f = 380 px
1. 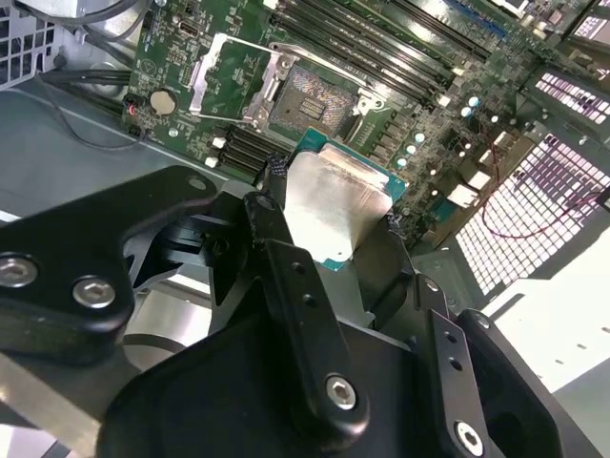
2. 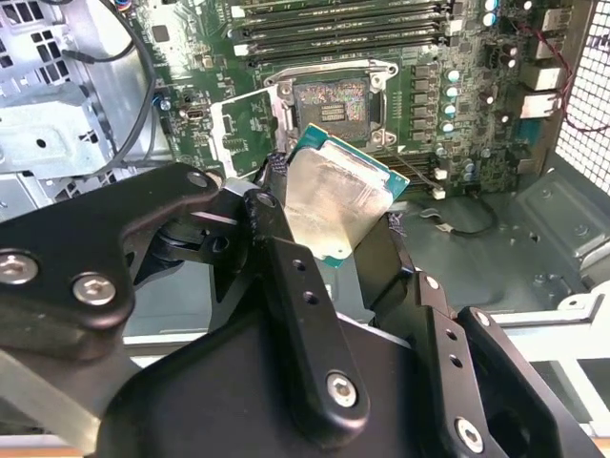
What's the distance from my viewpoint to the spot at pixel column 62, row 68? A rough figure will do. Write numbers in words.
Twenty-nine centimetres

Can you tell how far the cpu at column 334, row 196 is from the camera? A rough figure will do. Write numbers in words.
Fourteen centimetres

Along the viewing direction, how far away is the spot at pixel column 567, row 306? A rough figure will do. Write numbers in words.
Twenty-two centimetres

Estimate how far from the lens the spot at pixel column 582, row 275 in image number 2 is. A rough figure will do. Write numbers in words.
Twenty-two centimetres

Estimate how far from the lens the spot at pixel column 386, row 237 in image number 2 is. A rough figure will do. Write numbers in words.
Fourteen centimetres

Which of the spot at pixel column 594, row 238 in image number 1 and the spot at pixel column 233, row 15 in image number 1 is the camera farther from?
The spot at pixel column 233, row 15 in image number 1

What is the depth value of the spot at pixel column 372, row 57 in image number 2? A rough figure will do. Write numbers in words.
Twenty-eight centimetres

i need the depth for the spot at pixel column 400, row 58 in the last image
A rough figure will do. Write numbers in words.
Twenty-eight centimetres

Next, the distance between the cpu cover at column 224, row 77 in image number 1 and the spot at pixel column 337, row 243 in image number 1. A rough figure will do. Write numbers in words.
Twenty-one centimetres

